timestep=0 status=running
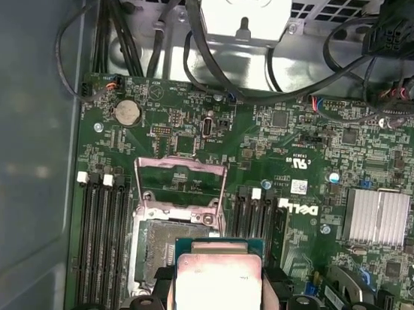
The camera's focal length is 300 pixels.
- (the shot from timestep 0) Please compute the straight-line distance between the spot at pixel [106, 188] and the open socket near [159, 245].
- Approximately 6.4 centimeters.
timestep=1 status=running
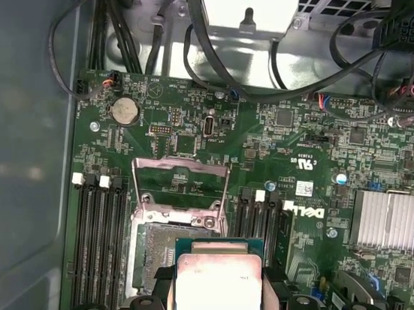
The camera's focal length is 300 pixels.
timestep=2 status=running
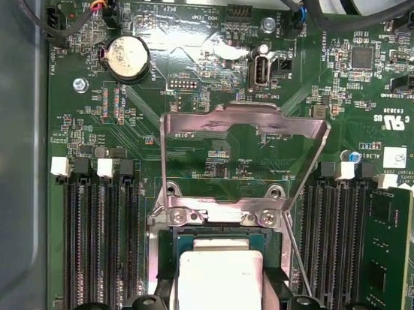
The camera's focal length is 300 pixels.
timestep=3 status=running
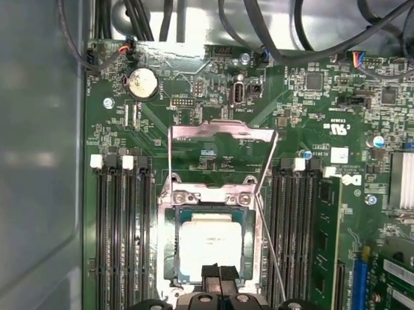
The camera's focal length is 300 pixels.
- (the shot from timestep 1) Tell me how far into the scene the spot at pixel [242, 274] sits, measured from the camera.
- Somewhere near 14.1 centimeters.
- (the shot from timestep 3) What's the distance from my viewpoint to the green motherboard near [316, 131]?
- 22.1 centimeters or so.
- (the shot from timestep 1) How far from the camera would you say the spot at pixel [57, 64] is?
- I'd estimate 20.3 centimeters.
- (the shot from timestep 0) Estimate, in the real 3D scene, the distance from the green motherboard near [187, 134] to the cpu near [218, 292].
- Approximately 13.4 centimeters.
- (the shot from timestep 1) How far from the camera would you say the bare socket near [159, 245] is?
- The camera is 23.3 centimeters from the bare socket near [159, 245].
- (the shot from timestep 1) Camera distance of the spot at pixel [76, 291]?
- Estimated at 23.5 centimeters.
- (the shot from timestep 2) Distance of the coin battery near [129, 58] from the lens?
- About 14.7 centimeters.
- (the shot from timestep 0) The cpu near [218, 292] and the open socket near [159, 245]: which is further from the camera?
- The open socket is deeper.
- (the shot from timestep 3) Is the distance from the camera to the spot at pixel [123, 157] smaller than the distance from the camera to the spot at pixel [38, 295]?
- no
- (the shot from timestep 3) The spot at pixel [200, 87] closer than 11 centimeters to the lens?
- no
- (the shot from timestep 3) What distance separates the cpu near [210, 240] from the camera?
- Looks like 20.9 centimeters.
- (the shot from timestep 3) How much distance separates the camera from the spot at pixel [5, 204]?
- The camera is 11.9 centimeters from the spot at pixel [5, 204].
